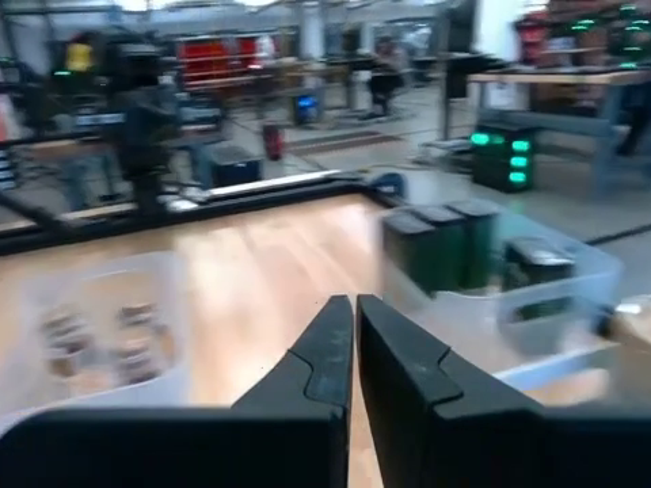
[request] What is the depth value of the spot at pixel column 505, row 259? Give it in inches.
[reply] It's 14.7 in away.
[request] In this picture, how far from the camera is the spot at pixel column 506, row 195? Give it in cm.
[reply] Maybe 332.4 cm.
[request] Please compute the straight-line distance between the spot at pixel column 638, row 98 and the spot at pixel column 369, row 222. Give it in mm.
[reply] ~3400 mm
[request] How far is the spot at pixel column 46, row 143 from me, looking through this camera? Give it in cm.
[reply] 176.0 cm.
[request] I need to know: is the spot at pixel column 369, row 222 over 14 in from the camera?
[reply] Yep
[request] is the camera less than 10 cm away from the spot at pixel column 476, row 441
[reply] Yep
